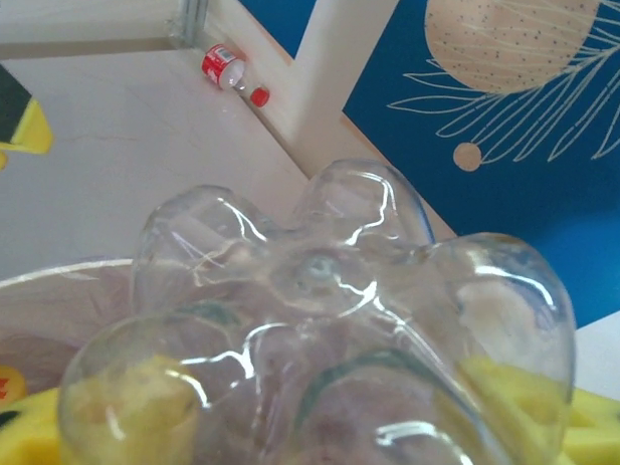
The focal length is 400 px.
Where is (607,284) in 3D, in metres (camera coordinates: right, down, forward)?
(0.309, 0.054, 0.404)

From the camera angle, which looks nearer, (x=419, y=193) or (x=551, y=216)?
(x=551, y=216)

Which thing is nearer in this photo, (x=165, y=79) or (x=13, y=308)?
(x=13, y=308)

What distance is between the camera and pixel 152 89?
662 millimetres

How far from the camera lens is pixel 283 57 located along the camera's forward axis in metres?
0.645

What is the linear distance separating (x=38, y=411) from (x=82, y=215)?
1.595 feet

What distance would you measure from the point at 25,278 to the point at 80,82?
0.592m

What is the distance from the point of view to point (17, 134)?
254 millimetres

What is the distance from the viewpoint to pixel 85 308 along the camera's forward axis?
17.0 centimetres

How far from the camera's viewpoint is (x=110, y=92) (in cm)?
62.3

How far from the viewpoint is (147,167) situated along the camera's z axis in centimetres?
56.6

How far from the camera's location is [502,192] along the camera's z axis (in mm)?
453

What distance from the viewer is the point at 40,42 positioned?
64.7cm

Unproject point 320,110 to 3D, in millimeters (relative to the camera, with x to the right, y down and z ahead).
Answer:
(16, -193, 626)

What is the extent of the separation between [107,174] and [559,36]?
0.548 m

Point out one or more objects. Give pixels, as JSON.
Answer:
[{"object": "clear bottle", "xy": [325, 291]}]

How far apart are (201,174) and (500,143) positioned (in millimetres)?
408

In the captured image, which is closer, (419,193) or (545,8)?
(545,8)
